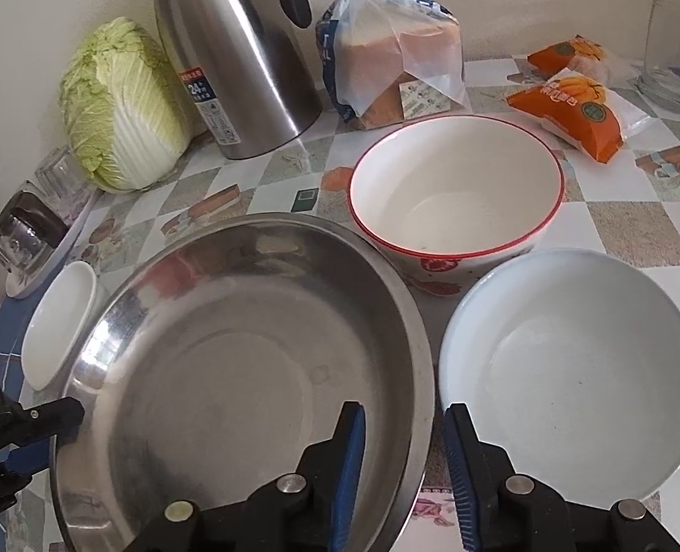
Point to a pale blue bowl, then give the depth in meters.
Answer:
[570,365], 0.154 meters

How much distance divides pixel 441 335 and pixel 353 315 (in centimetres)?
5.4

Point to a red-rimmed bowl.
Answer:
(454, 188)

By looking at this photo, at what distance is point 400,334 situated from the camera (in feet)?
0.483

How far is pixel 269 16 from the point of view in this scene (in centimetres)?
29.1

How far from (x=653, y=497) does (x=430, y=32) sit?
0.350 m

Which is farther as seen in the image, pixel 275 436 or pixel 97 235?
pixel 97 235

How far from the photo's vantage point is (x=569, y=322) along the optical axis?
0.155 meters

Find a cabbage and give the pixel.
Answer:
[118,104]

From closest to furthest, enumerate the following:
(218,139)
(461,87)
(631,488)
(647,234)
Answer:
1. (631,488)
2. (647,234)
3. (461,87)
4. (218,139)

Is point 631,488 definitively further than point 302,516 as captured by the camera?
Yes

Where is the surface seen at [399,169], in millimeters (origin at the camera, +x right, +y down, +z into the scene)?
(36, -68, 230)

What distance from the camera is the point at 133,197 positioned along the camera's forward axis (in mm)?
441

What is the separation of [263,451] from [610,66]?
0.451m

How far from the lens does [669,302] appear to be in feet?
0.380

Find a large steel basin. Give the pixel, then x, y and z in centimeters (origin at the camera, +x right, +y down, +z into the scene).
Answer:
(234,372), at (-5.9, 5.1, 19.7)

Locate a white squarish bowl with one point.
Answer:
(60, 324)

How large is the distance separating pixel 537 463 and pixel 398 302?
0.098 metres

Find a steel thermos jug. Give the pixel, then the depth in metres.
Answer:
(240, 43), 0.291 metres

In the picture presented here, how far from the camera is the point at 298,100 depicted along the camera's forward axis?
36.3cm

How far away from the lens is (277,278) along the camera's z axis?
0.708ft

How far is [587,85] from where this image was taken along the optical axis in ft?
0.766

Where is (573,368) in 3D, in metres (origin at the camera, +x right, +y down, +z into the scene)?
(0.113, 0.044, 0.153)
